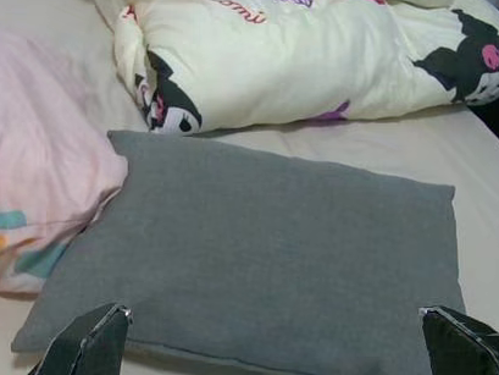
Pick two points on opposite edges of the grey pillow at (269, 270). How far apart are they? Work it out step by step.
Actual size ~ 36.0 cm
Endpoints: (75, 239), (461, 302)
Size in pixels = sqrt((461 - 75)**2 + (302 - 239)**2) = 391 px
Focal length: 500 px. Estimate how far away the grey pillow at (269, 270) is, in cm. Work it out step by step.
Distance = focal length * actual size / size in pixels = 500 * 36.0 / 391 = 46.0 cm
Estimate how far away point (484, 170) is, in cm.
80.0
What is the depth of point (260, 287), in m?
0.420
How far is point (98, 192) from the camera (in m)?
0.449
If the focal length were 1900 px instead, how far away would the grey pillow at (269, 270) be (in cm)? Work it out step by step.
Distance = focal length * actual size / size in pixels = 1900 * 36.0 / 391 = 174.9 cm
